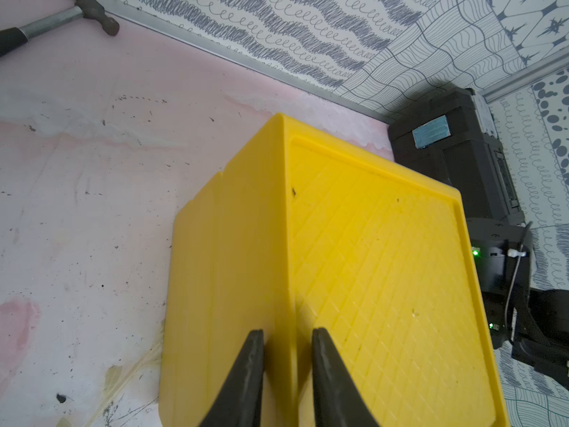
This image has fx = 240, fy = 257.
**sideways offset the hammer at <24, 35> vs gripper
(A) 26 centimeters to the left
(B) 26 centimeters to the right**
(A) 26 centimeters to the left

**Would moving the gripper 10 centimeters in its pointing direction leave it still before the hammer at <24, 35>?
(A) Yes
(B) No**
(A) Yes

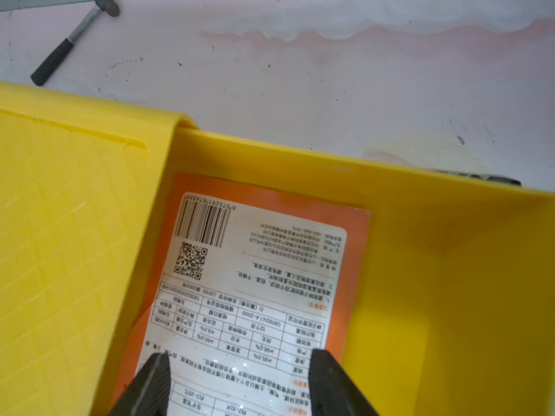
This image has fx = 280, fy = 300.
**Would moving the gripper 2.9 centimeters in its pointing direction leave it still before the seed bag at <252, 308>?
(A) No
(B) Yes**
(B) Yes

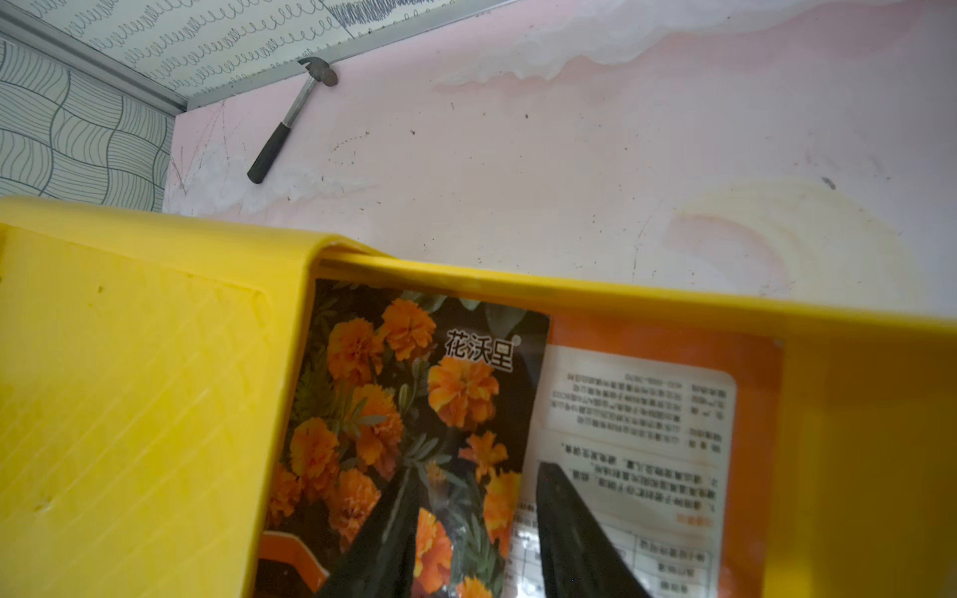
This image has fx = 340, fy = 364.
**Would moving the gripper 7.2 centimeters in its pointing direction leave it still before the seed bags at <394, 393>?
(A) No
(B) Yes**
(A) No

